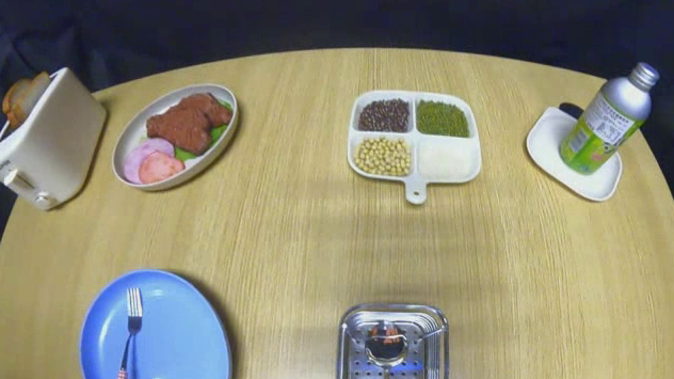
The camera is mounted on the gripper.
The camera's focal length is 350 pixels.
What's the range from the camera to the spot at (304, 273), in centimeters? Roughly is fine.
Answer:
33 cm
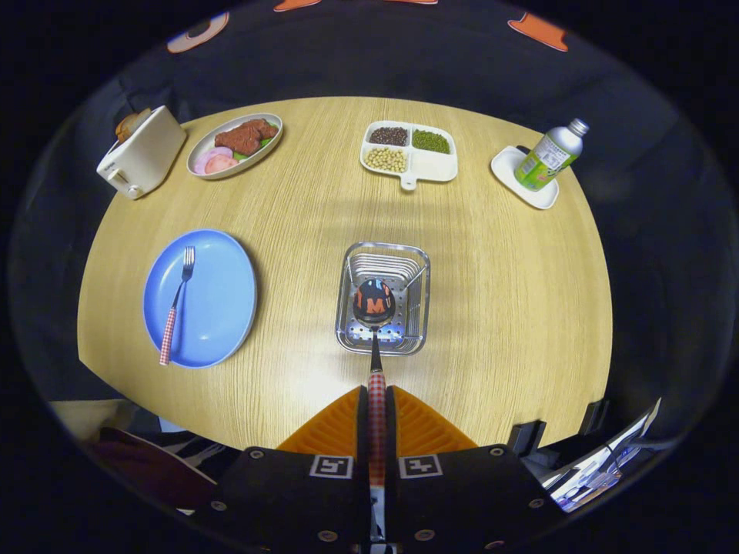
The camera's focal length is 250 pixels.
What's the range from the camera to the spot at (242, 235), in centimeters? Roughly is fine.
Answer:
32 cm
